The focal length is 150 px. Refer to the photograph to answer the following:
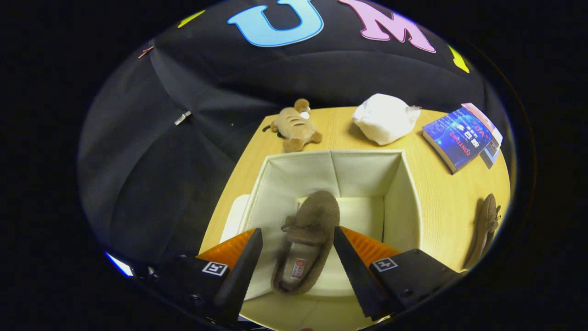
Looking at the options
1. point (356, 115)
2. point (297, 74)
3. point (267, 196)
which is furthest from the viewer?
point (297, 74)

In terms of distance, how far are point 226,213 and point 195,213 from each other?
1.525 feet

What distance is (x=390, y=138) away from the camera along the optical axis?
31.6cm

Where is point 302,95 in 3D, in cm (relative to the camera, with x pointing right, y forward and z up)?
(1.5, 56.4, 36.9)

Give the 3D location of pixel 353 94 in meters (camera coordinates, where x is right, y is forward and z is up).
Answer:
(0.217, 0.498, 0.353)

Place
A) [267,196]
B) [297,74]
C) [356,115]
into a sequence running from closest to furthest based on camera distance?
[267,196] < [356,115] < [297,74]

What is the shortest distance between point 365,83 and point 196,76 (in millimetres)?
798

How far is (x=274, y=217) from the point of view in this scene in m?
0.22

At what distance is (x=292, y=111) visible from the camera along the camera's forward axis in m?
0.49

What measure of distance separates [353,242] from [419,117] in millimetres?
551

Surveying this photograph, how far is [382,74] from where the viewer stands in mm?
376

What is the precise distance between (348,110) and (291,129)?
0.813ft

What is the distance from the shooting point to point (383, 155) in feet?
0.56

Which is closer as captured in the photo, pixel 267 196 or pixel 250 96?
pixel 267 196

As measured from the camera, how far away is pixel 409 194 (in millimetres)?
135

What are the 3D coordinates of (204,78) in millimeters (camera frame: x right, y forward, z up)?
(-475, 501, 538)

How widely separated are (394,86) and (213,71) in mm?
798

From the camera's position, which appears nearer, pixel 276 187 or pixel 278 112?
pixel 276 187

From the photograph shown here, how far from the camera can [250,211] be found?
0.574ft

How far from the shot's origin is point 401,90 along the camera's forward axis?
1.336 ft

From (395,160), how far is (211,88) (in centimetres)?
83.7

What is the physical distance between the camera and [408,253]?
6.5cm

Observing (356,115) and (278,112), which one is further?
(278,112)
